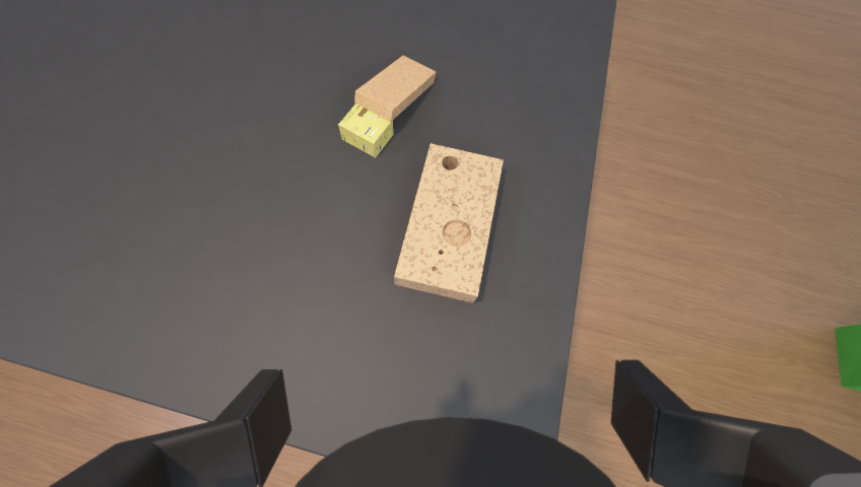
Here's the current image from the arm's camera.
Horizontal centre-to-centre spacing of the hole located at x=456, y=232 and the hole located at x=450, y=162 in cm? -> ~8.6 centimetres.
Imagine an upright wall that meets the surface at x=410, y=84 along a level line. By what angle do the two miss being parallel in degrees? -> ~73°.
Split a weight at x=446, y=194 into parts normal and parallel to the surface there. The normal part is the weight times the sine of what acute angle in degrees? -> ~90°.
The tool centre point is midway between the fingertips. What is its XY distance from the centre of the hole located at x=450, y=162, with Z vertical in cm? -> ~24.4 centimetres.
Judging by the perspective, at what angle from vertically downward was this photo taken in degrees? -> ~21°.
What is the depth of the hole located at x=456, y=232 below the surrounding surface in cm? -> ~0.9 centimetres.
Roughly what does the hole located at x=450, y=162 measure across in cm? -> ~1.9 centimetres.
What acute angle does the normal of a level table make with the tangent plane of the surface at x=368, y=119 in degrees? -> ~90°.
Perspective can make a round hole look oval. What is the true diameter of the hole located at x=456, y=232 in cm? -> ~3.1 centimetres.
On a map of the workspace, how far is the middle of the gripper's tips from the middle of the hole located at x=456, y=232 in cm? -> ~16.1 centimetres.
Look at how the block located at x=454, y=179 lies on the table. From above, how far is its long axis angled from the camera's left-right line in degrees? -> ~77°.
